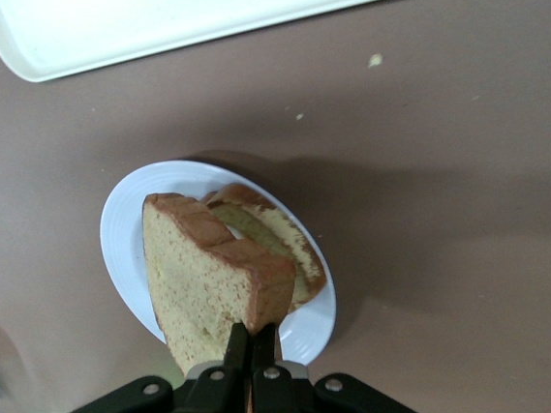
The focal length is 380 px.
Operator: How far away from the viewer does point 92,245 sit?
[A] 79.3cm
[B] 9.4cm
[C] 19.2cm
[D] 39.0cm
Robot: [D] 39.0cm
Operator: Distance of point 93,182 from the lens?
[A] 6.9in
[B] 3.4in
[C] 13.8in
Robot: [C] 13.8in
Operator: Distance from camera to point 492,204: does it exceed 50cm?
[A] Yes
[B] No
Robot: [B] No
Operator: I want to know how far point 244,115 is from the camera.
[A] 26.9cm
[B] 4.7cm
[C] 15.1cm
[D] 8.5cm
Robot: [A] 26.9cm
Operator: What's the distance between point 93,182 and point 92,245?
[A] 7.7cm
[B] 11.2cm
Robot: [A] 7.7cm
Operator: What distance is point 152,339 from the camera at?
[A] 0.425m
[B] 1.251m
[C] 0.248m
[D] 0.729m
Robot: [A] 0.425m
